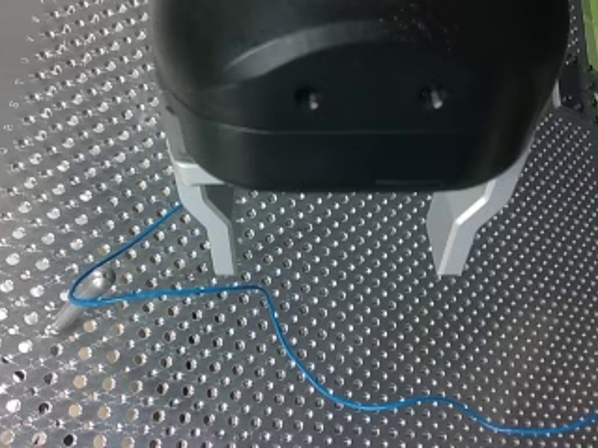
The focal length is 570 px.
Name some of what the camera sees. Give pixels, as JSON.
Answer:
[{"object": "blue cable", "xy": [170, 292]}]

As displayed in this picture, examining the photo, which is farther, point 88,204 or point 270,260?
point 270,260

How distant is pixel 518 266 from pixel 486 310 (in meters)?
0.084

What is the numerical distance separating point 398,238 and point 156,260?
0.256 metres

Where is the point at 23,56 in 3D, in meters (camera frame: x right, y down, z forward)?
(-0.217, -0.131, 0.450)

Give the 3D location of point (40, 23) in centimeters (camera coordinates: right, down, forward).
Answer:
(-20.9, -16.2, 46.4)

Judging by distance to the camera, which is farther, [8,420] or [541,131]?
[541,131]

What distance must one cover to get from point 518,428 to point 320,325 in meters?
0.259

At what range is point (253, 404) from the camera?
0.461m

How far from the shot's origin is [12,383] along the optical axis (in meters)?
0.381

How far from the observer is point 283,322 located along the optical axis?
1.625 feet

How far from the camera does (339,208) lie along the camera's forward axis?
562 millimetres

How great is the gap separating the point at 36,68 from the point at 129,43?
0.274 ft

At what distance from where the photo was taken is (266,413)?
1.536 ft

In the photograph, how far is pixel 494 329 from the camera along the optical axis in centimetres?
62.0

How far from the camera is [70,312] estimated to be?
1.317 ft

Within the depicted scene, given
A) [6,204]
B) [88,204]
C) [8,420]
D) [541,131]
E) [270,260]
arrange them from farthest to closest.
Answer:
1. [541,131]
2. [270,260]
3. [88,204]
4. [6,204]
5. [8,420]

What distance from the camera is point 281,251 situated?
0.516 m
